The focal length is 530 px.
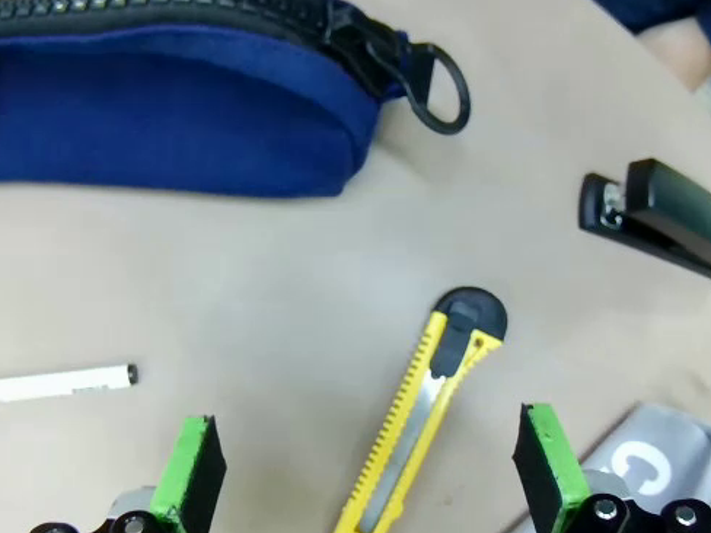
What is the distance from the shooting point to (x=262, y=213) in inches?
9.75

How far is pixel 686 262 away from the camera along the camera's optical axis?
27.6 cm

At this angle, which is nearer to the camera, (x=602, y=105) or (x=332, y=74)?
(x=332, y=74)

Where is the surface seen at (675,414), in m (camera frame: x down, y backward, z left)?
(0.077, -0.242, -0.173)

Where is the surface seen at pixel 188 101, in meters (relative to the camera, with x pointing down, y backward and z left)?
(-0.067, -0.200, 0.067)

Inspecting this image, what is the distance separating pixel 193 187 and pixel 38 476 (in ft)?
0.53

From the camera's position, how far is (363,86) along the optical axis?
7.53 inches

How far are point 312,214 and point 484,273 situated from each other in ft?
0.29

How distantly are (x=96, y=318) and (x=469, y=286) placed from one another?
181 mm

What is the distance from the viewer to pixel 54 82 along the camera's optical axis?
19.3 centimetres

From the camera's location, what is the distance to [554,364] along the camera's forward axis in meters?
0.26

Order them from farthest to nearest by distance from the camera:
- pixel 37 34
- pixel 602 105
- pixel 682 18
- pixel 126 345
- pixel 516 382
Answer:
pixel 682 18, pixel 602 105, pixel 516 382, pixel 126 345, pixel 37 34

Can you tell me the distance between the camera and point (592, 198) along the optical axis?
26.7 centimetres

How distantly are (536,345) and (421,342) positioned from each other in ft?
0.21

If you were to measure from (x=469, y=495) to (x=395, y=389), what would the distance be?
68 mm

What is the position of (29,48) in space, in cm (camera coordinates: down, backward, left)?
(-8.5, -16.4, 12.3)

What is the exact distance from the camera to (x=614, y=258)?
0.27 meters

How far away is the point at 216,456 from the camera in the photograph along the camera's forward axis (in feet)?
0.42

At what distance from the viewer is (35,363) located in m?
0.22

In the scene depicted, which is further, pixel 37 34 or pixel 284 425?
pixel 284 425

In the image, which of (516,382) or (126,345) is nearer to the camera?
(126,345)

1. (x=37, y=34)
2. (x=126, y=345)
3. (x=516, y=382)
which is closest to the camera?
(x=37, y=34)

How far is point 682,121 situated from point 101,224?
1.158ft
